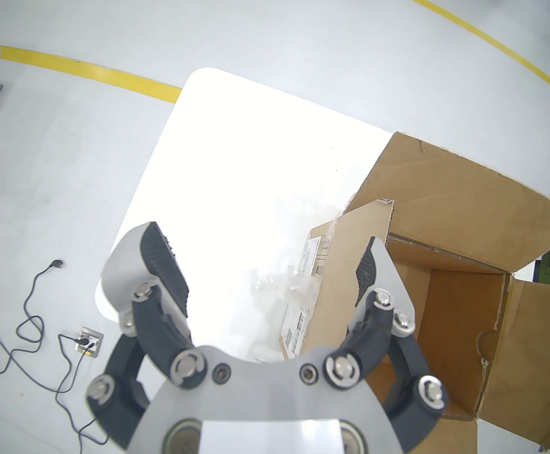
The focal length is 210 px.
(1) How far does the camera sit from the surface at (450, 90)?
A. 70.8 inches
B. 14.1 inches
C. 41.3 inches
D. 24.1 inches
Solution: D
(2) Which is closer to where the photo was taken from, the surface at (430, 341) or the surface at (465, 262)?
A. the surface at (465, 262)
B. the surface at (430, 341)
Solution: A
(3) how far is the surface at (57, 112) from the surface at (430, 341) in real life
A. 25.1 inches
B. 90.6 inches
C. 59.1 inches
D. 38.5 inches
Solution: D
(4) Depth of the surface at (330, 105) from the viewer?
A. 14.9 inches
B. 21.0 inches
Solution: B
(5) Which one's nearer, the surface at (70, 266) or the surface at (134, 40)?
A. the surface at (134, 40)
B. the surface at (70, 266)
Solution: B
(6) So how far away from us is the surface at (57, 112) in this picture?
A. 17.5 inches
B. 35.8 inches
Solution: A
